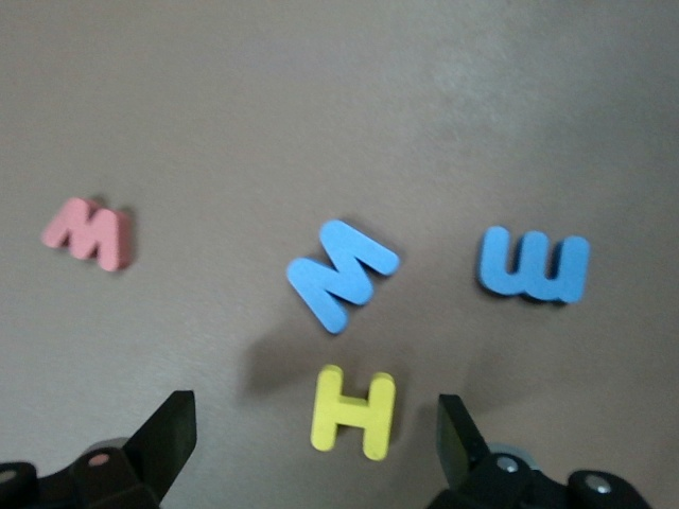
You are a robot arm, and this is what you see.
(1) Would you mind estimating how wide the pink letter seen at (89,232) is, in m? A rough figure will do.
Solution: about 0.02 m
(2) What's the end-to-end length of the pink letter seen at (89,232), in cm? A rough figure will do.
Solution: about 3 cm
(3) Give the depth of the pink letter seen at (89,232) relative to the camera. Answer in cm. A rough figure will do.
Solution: about 17 cm
